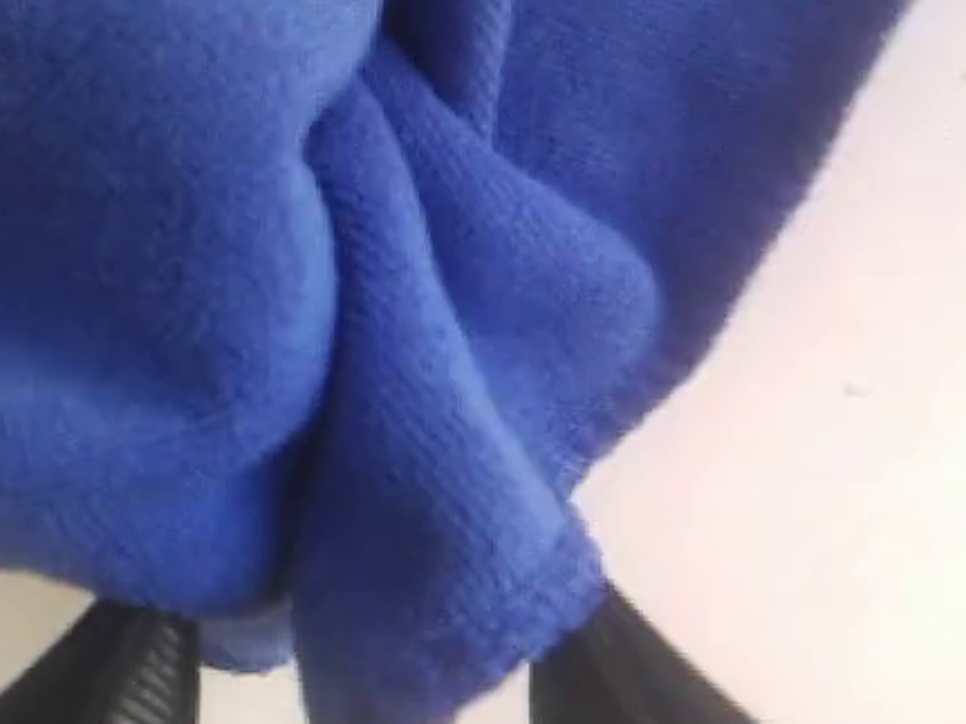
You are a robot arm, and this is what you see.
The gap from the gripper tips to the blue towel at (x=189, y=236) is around 52 mm.
